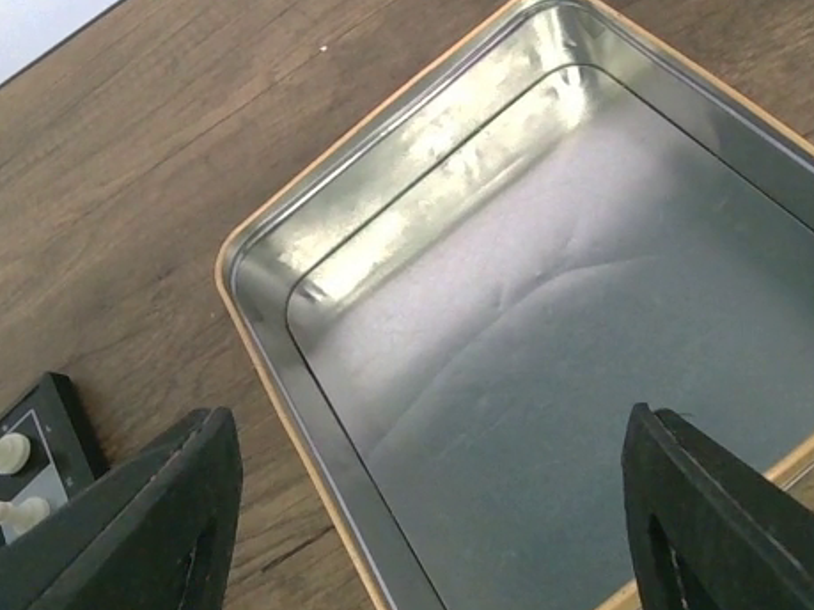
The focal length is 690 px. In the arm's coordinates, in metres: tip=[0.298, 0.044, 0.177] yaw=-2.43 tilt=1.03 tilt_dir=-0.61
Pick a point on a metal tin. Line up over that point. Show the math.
Metal tin: at (566, 234)
Where the gripper would land: (621, 549)
Gap right in the image ≈ -0.006 m
Gap up in the image ≈ 0.116 m
Image right, in the arm's axes = (cos(yaw), sin(yaw)) = (cos(-2.43), sin(-2.43)) = (-0.757, -0.653)
Image up, in the arm's axes = (-sin(yaw), cos(yaw)) = (0.653, -0.757)
Move = gap right × image right + gap up × image up = -0.006 × (-0.757, -0.653) + 0.116 × (0.653, -0.757) = (0.080, -0.084) m
Target = tip + move = (0.298, 0.044) + (0.080, -0.084) = (0.378, -0.040) m
Distance to move = √(0.080² + (-0.084)²) = 0.116 m
Already lined up (within 0.02 m)? 0.116 ≥ 0.02, so no
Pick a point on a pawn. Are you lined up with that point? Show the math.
Pawn: at (9, 451)
Where the gripper would land: (621, 549)
Gap right in the image ≈ -0.260 m
Gap up in the image ≈ 0.043 m
Image right, in the arm's axes = (cos(yaw), sin(yaw)) = (cos(-2.43), sin(-2.43)) = (-0.757, -0.653)
Image up, in the arm's axes = (-sin(yaw), cos(yaw)) = (0.653, -0.757)
Move = gap right × image right + gap up × image up = -0.260 × (-0.757, -0.653) + 0.043 × (0.653, -0.757) = (0.225, 0.137) m
Target = tip + move = (0.298, 0.044) + (0.225, 0.137) = (0.523, 0.181) m
Distance to move = √(0.225² + 0.137²) = 0.263 m
Lined up (within 0.02 m)? 0.263 ≥ 0.02, so no
